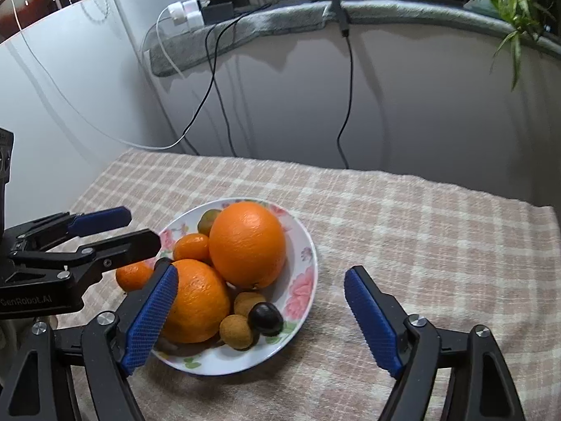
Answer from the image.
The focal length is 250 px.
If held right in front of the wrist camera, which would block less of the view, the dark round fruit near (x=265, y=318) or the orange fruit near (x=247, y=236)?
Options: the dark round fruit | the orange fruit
the dark round fruit
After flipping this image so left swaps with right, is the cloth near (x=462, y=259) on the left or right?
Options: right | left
left
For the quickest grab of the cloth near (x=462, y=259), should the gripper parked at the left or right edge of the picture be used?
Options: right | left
right
